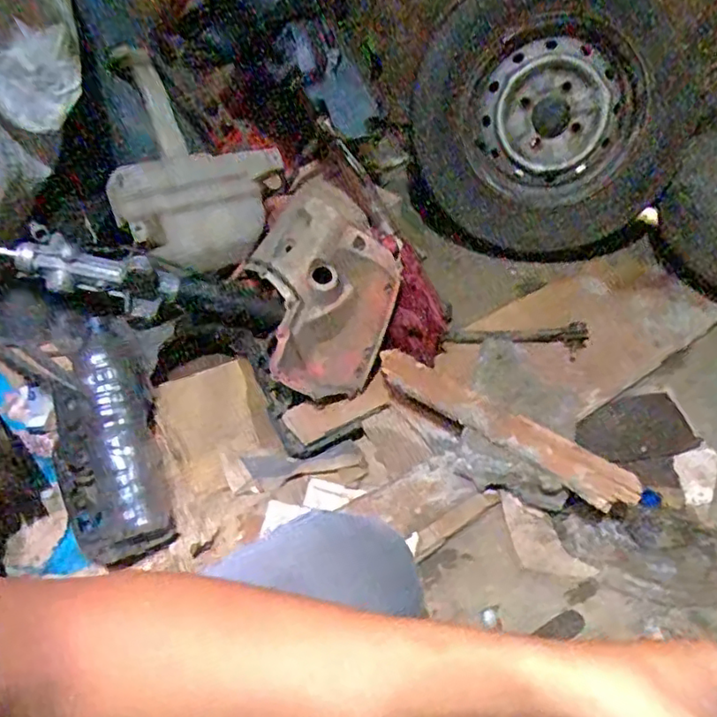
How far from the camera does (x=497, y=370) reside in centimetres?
98.1

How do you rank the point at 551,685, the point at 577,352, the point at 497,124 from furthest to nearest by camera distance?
the point at 497,124 > the point at 577,352 > the point at 551,685

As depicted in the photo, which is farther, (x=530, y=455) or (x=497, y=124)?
(x=497, y=124)

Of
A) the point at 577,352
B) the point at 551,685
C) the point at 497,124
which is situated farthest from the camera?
the point at 497,124

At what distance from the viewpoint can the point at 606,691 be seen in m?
0.267

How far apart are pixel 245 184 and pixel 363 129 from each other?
0.236 metres

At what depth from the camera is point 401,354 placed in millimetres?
1006

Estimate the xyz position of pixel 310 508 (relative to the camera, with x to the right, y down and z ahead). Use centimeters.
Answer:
(-7.1, 22.0, 90.7)

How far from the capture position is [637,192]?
4.298 feet

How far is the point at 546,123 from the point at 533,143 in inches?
1.78

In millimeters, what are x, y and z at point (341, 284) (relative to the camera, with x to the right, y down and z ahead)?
(-27, -118, 986)

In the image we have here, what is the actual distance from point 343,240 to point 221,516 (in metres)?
0.471

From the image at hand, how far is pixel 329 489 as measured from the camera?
92.8 centimetres

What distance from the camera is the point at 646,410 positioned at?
104.9cm

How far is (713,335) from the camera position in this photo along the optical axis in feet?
3.828

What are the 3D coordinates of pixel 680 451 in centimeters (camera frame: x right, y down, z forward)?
(51.9, 15.0, 99.5)

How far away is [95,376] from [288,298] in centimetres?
30.3

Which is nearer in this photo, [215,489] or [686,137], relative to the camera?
[215,489]

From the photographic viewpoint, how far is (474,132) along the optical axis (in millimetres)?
1241

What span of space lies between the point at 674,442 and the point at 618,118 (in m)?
0.654

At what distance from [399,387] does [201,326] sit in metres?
0.338

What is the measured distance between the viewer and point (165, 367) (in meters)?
1.010
